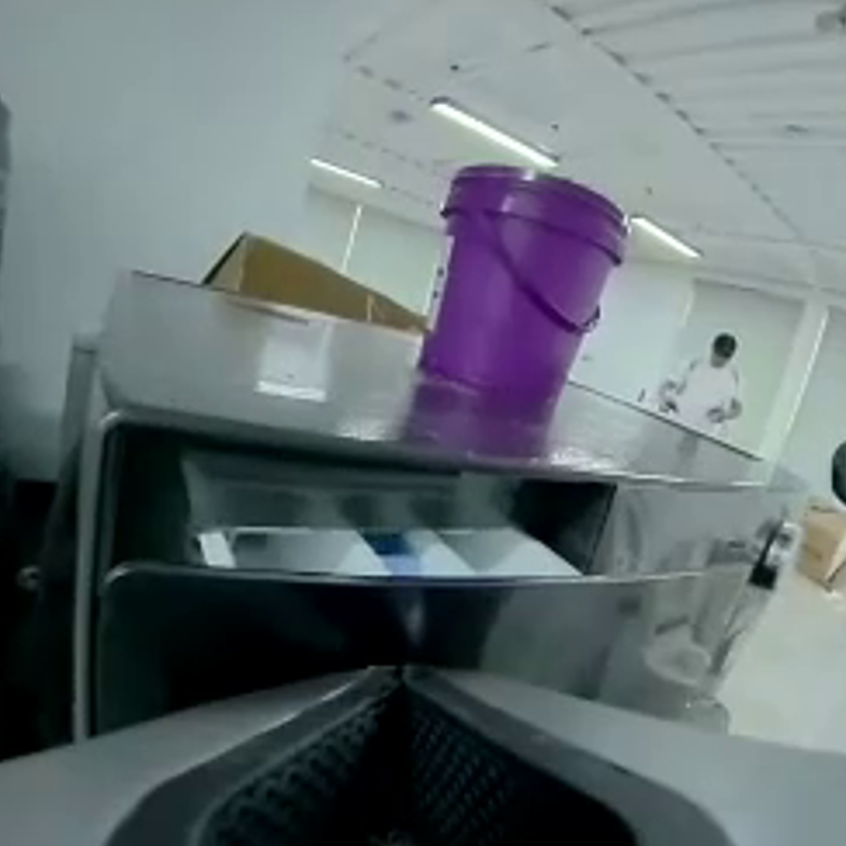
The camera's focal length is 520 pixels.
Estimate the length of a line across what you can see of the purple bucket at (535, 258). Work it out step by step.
Physical span ≈ 12.9 cm
Edge pixels: (450, 266), (598, 303)
Apparent span = √((598 - 450)² + (303 - 266)²) = 153 px
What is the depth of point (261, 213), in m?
1.54
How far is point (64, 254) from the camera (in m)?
1.27
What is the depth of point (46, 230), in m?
1.22
